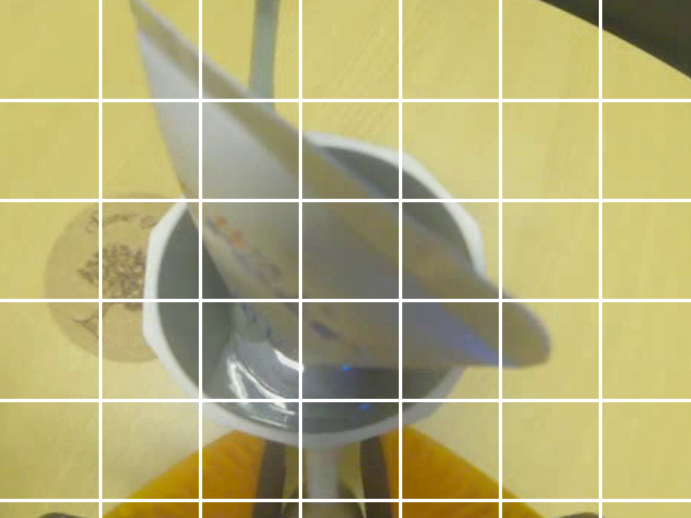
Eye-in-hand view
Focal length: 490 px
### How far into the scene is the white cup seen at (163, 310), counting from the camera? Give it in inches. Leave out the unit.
3.9

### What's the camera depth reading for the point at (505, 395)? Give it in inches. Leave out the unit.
8.3

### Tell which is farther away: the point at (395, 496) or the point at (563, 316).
point at (563, 316)

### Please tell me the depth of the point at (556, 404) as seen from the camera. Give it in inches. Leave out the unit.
8.3

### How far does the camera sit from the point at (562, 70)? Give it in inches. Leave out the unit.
11.3

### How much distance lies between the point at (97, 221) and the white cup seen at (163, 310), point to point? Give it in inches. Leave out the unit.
6.1

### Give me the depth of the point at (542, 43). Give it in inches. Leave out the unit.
11.6

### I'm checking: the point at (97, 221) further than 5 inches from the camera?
Yes

